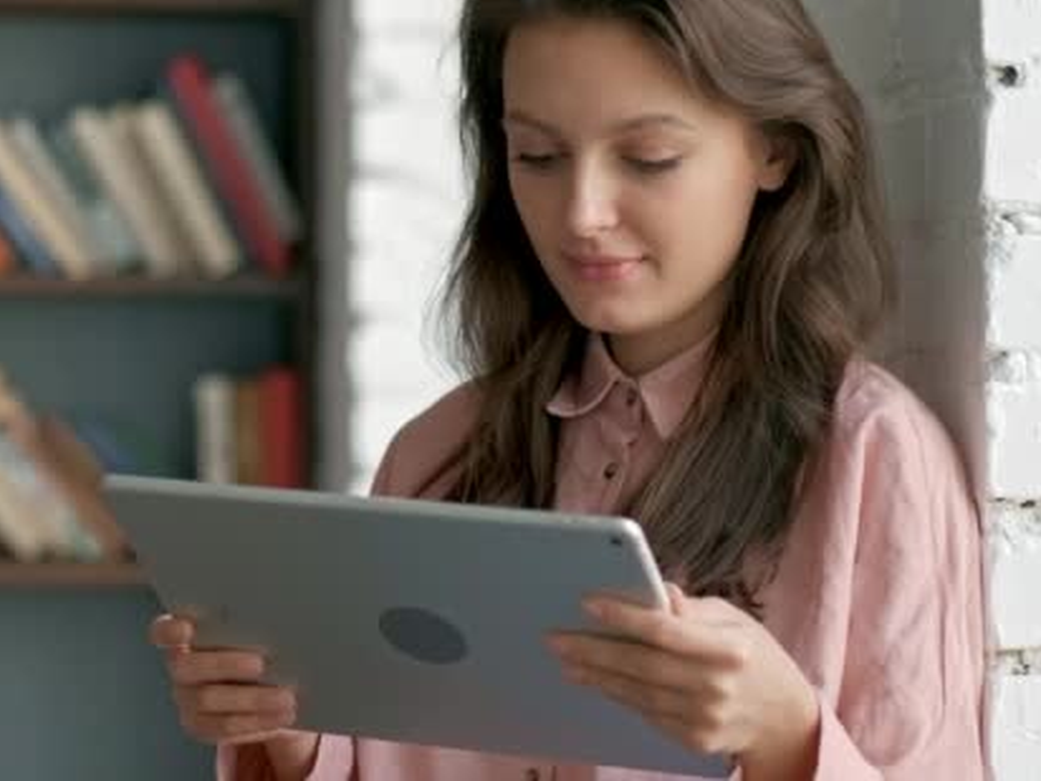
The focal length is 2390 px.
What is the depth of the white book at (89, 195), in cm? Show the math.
Endpoints: (55, 123), (129, 272)
Actual size ≈ 23.6 cm
Size in the image = √((129 − 55)² + (272 − 123)²) = 166 px
Depth = focal length × actual size ÷ size in the image = 2390 × 23.6 ÷ 166 = 339.8 cm
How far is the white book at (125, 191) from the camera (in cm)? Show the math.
Endpoints: (80, 106), (176, 274)
Actual size ≈ 27.4 cm
Size in the image = √((176 − 80)² + (274 − 106)²) = 193 px
Depth = focal length × actual size ÷ size in the image = 2390 × 27.4 ÷ 193 = 339.3 cm
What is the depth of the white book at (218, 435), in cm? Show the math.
Endpoints: (214, 373), (216, 484)
Actual size ≈ 16.2 cm
Size in the image = √((216 − 214)² + (484 − 373)²) = 111 px
Depth = focal length × actual size ÷ size in the image = 2390 × 16.2 ÷ 111 = 348.8 cm
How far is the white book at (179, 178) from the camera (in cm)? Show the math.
Endpoints: (141, 102), (230, 274)
Actual size ≈ 27.4 cm
Size in the image = √((230 − 141)² + (274 − 102)²) = 194 px
Depth = focal length × actual size ÷ size in the image = 2390 × 27.4 ÷ 194 = 337.6 cm
